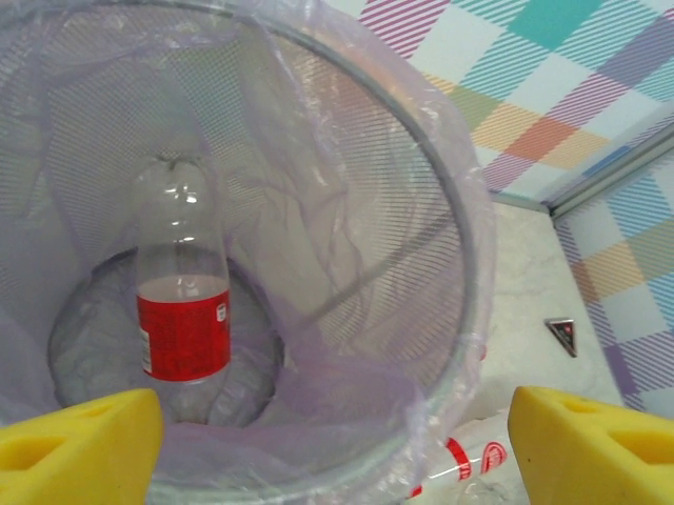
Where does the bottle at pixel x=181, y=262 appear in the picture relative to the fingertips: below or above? above
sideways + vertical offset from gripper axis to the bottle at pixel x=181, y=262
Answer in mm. left: 110 millimeters, down: 67 millimeters
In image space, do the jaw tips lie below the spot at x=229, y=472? no
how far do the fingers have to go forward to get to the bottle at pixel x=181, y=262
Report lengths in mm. approximately 203 millimeters
